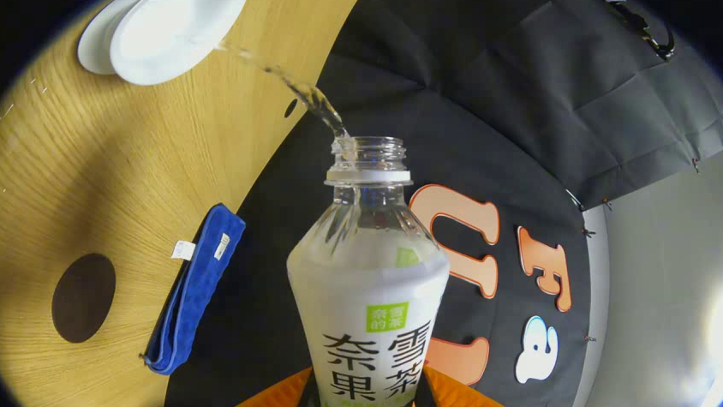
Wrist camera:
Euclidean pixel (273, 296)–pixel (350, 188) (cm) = 48
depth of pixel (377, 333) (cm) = 7
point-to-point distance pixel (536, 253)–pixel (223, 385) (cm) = 97
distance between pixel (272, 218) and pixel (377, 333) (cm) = 55
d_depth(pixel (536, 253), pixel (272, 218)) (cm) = 19
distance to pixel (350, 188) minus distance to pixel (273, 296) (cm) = -40
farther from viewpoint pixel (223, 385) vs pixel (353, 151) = pixel (223, 385)
